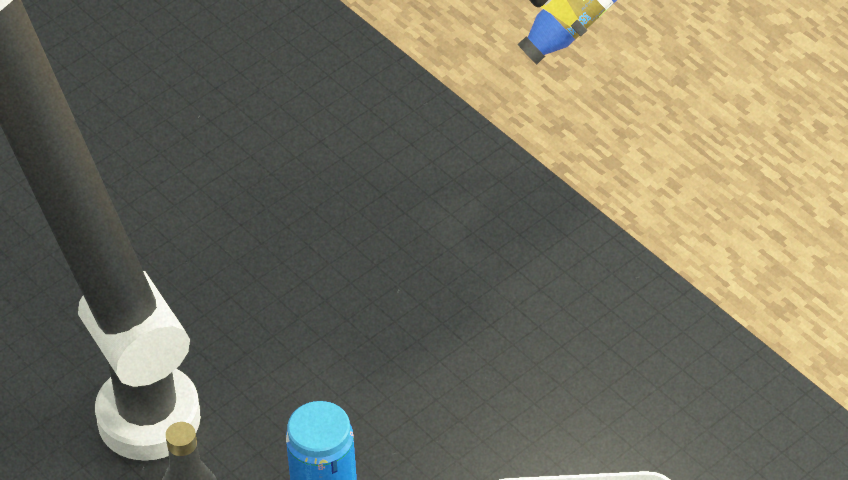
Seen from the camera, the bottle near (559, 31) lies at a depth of 300 cm.
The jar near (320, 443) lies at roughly 292 cm from the camera.
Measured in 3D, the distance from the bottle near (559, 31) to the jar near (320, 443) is 50 cm.
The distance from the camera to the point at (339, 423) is 293 cm.
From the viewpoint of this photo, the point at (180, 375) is 312 cm away.
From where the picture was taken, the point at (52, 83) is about 266 cm away.
